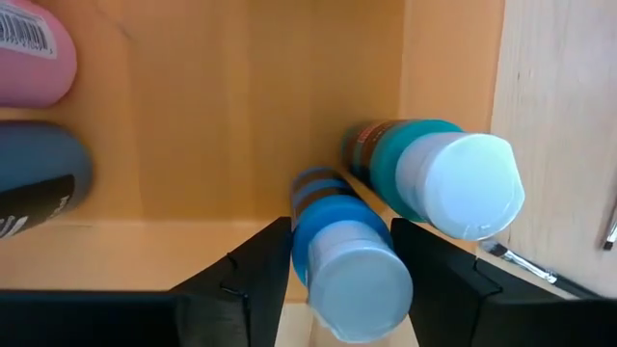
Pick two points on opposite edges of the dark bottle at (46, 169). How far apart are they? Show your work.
Physical span ≈ 4.5 cm
Endpoints: (46, 122), (46, 219)
Span in pixels = 219 − 122 = 97 px
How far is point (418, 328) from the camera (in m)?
0.09
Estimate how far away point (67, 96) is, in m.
0.15
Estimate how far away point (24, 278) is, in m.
0.17
